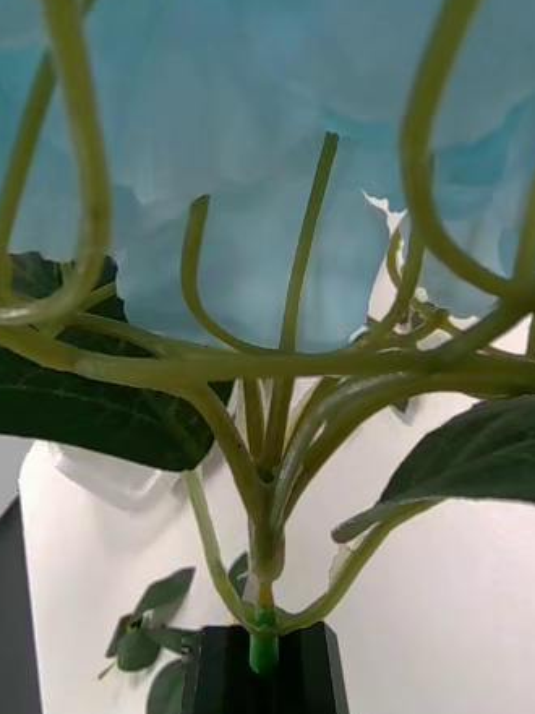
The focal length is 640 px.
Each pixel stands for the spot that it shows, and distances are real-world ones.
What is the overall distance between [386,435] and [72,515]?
0.455 meters

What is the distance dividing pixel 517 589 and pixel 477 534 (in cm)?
4.2

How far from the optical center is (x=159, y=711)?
507mm

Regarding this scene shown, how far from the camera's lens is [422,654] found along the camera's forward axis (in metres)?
0.392

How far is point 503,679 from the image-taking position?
0.354 metres

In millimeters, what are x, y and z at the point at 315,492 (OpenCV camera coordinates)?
(38, 108, 519)

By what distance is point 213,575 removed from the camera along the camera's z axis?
53.8 centimetres

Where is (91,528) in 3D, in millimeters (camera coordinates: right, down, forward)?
(-202, 195, 735)

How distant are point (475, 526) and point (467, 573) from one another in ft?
0.096

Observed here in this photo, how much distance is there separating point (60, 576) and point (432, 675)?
482 mm

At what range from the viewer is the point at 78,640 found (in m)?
0.645

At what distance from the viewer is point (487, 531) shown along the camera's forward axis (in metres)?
0.402

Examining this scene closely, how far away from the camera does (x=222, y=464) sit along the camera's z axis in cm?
62.4

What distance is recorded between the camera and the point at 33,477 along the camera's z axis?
0.919m

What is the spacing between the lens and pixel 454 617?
39.0 cm

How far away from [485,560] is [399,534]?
0.216 feet

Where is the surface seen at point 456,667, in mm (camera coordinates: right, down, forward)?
(108, 178, 375)

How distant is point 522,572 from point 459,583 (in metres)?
0.040
